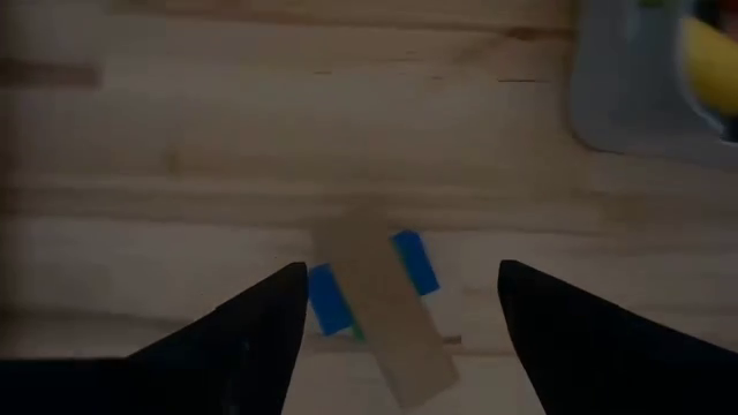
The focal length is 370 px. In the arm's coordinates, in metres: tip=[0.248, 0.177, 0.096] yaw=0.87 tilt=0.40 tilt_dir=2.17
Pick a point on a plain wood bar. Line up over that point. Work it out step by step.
Plain wood bar: pixel (386, 304)
Where the gripper would land: (389, 264)
Gap right in the picture: about -0.001 m
Gap up in the picture: about -0.015 m
Picture right, in the arm's axes = (cos(yaw), sin(yaw)) = (cos(0.87), sin(0.87)) = (0.645, 0.764)
Picture up, in the arm's axes = (-sin(yaw), cos(yaw)) = (-0.764, 0.645)
Move = gap right * picture right + gap up * picture up = -0.001 * (0.645, 0.764) + (-0.015) * (-0.764, 0.645) = (0.011, -0.010) m
Goal = tip + move = (0.248, 0.177) + (0.011, -0.010) = (0.259, 0.167) m
Distance to move = sqrt(0.011^2 + (-0.010)^2) = 0.015 m
Already lined up (within 0.02 m)? 0.015 < 0.02, so yes
